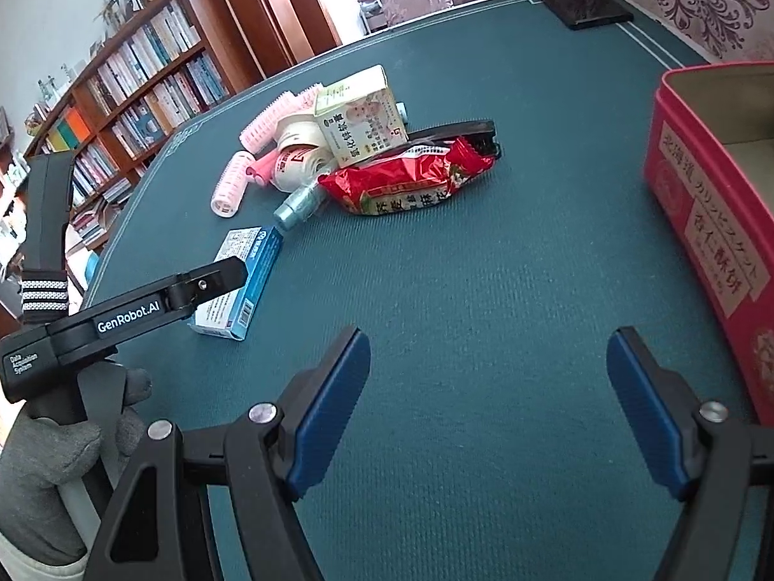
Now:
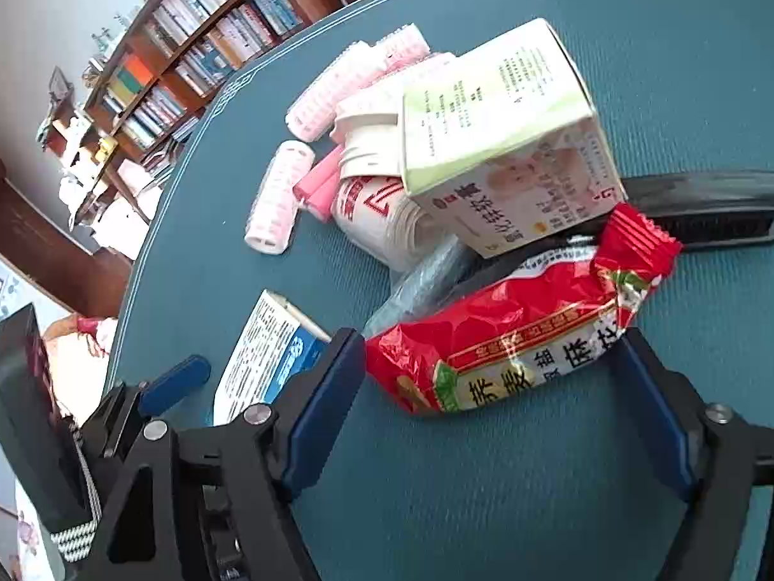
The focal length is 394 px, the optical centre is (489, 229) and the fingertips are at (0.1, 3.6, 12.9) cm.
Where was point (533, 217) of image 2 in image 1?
[364, 140]
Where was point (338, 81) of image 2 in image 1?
[274, 114]
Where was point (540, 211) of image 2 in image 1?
[367, 137]
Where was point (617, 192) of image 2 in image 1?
[401, 131]
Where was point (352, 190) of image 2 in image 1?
[284, 156]
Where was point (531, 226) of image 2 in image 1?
[363, 146]
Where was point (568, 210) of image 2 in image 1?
[379, 139]
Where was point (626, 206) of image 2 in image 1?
[413, 139]
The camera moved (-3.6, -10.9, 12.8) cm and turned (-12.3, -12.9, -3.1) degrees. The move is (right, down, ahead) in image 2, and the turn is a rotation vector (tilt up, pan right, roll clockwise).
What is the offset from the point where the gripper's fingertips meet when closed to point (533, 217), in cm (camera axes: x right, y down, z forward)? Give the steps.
Same point in image 1: (364, 140)
Lens distortion: small
With the camera's turn undone = (364, 140) rotated by (12.3, 12.9, 3.1) degrees = (459, 46)
Disparity in y = 46 - 217 = -171 px
Pixels from centre = 46 - 229 = -183 px
Depth = (focal length * move down - pixels from centre * move ahead) / disparity = (394 * (-10.9) - (-183) * 12.8) / (-171) = (-4294.6 - (-2342.4)) / (-171) = -1952.2 / (-171) = 11.4 cm
Right of the camera = (x - centre x) * depth / focal length = (533 - 489) * 11.4 / 394 = 1.3 cm
Down from the camera = (y - centre y) * depth / focal length = (217 - 229) * 11.4 / 394 = -0.3 cm
Offset = (right, down, depth) - fingertips = (1.3, -0.3, 11.4) - (0.1, 3.6, 12.9) = (1.2, -3.9, -1.5) cm
Between the fingers? no
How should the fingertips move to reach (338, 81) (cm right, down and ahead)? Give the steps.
Same point in image 1: (274, 114)
Lens distortion: too large to triangulate
Depth ≈ 22.4 cm
Right of the camera ≈ -9.6 cm
Down from the camera ≈ -9.3 cm
Offset = (right, down, depth) - fingertips = (-9.6, -9.3, 22.4) - (0.1, 3.6, 12.9) = (-9.7, -12.9, 9.5) cm
Between the fingers? no
